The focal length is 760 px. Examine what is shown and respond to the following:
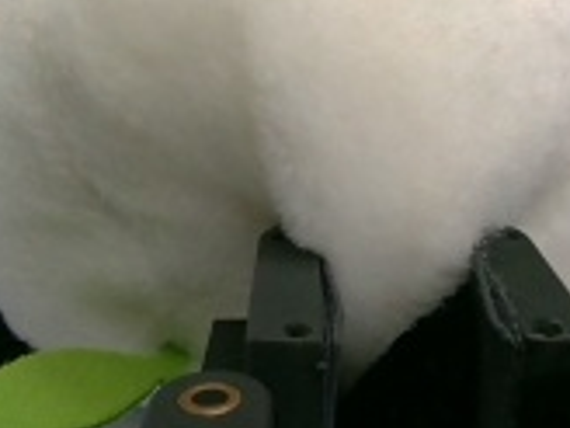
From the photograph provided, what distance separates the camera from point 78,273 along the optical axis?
123mm

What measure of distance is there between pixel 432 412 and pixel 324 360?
25 millimetres

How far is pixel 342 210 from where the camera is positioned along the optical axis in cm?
9.0

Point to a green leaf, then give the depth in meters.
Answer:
(43, 394), 0.128 meters

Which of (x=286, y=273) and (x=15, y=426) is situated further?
(x=15, y=426)

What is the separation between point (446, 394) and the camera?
0.09m

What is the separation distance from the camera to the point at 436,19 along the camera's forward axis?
0.09 metres

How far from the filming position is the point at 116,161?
10.1cm

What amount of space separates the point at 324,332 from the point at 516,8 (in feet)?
0.14

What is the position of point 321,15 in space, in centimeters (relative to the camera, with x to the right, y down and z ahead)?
(0.4, -2.2, 8.4)

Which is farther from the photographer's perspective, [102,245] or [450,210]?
[102,245]

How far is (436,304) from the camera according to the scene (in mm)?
95

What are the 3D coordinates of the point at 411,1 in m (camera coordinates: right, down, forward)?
(0.014, -0.024, 0.085)

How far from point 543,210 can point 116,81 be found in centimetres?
5.9

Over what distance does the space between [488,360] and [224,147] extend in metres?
0.04

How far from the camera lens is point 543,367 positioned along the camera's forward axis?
7.4cm

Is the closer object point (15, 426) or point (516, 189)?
point (516, 189)

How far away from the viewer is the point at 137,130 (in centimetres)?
9.6
